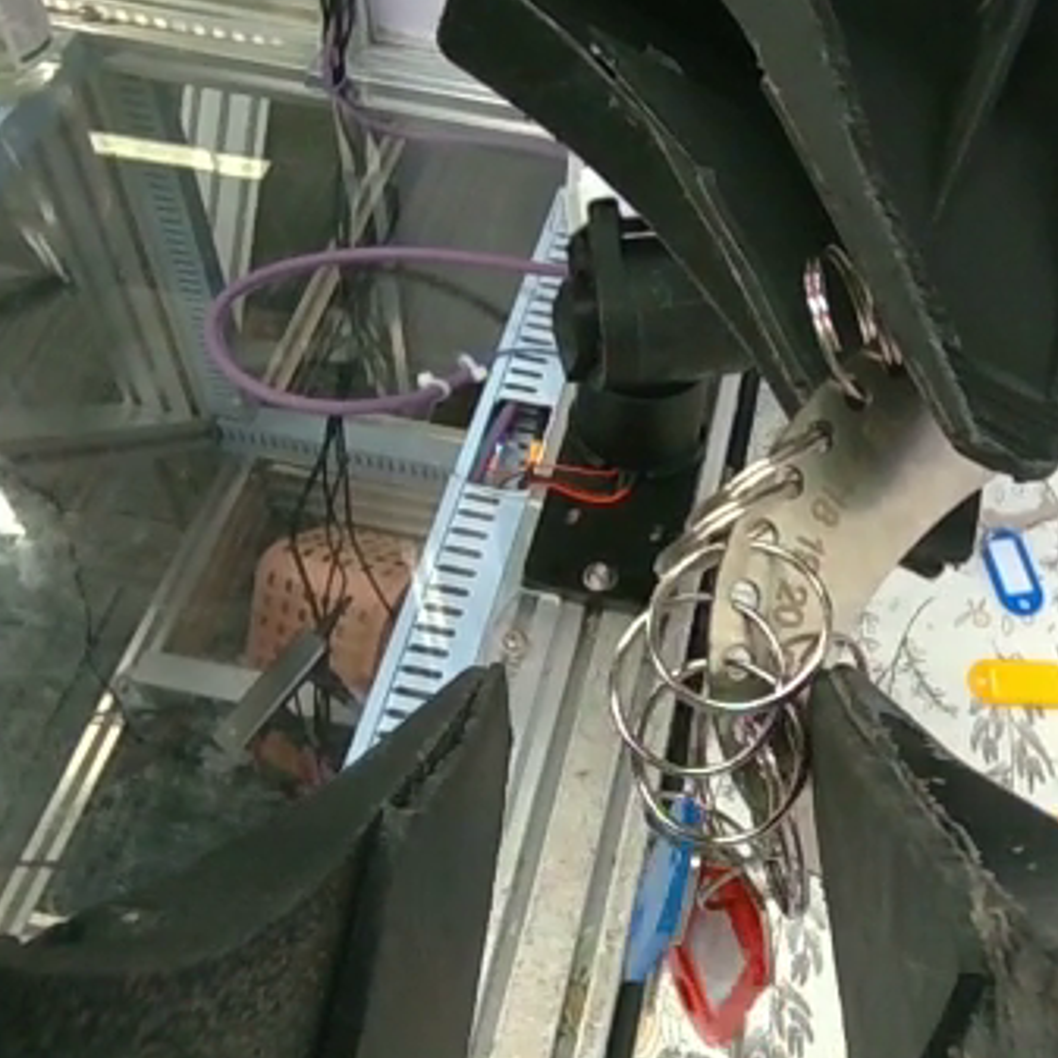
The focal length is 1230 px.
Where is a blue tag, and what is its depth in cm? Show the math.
Pixel: (1009, 560)
Edges: (999, 532), (1025, 613)
Apparent size = sqrt((1025 - 999)^2 + (613 - 532)^2) = 85 px
Real size ≈ 4.3 cm
Depth = focal length * real size / apparent size = 1230 * 4.3 / 85 = 62.2 cm
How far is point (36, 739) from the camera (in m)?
0.502
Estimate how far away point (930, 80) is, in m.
0.168
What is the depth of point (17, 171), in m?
0.713
